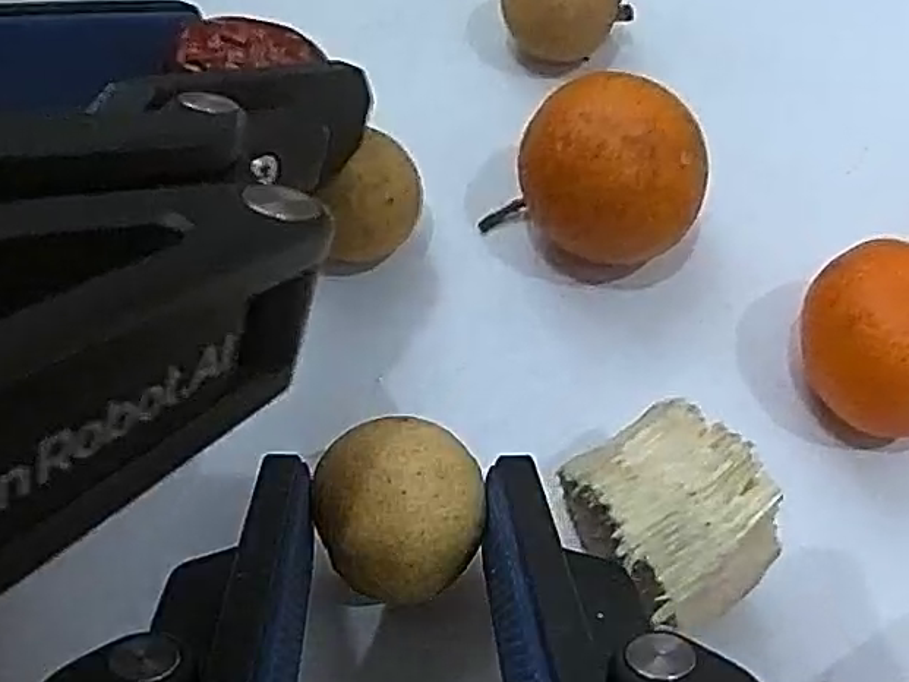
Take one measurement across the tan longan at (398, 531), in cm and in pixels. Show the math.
Physical size ≈ 2.5 cm
Opposite edges: (398, 416), (398, 606)
Size in pixels = 606 − 416 = 190 px
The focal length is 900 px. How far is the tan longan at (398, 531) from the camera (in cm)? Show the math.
Depth = focal length × physical size / size in pixels = 900 × 2.5 / 190 = 11.8 cm
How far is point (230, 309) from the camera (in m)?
0.07
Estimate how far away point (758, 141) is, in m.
0.17
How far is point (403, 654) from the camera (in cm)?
12.1
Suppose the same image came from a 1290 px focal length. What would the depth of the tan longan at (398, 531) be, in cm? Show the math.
Depth = focal length × physical size / size in pixels = 1290 × 2.5 / 190 = 17.0 cm
